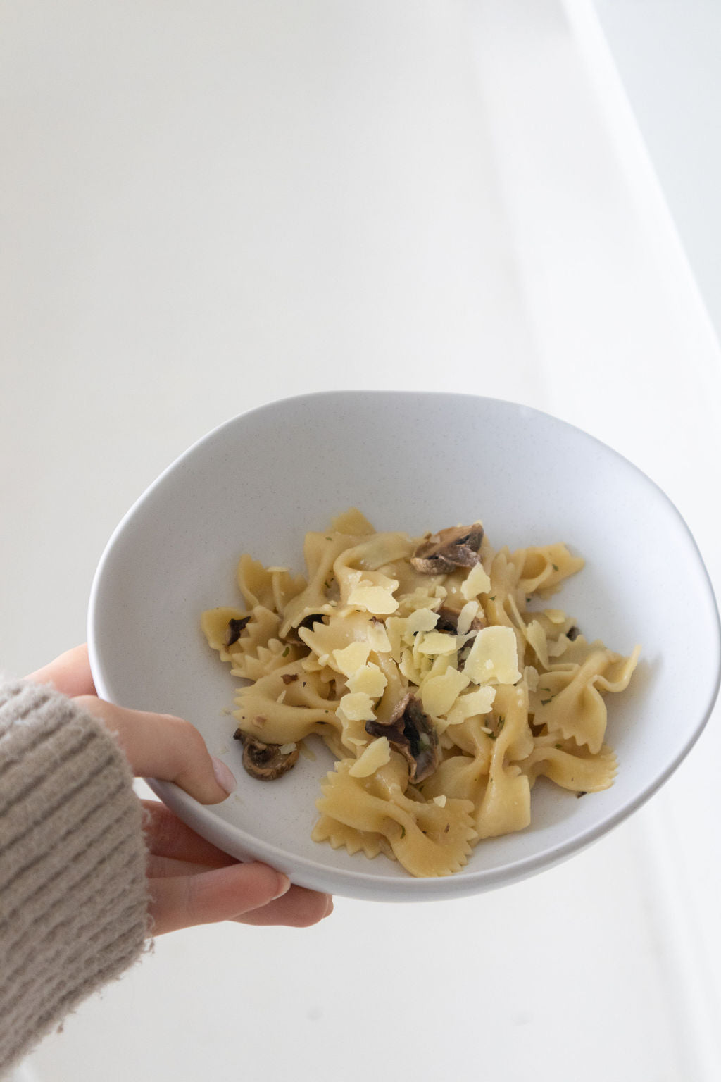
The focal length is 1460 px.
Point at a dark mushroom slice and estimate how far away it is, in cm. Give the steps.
Pixel: (410, 737)
Endpoints: (395, 708), (430, 774)
Apparent span = √((430 - 395)² + (774 - 708)²) = 75 px
True span ≈ 2.3 cm
Depth = focal length × true span / apparent span = 1460 × 2.3 / 75 = 44.8 cm
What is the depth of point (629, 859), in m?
0.595
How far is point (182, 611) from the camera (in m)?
0.479
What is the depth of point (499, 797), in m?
0.436
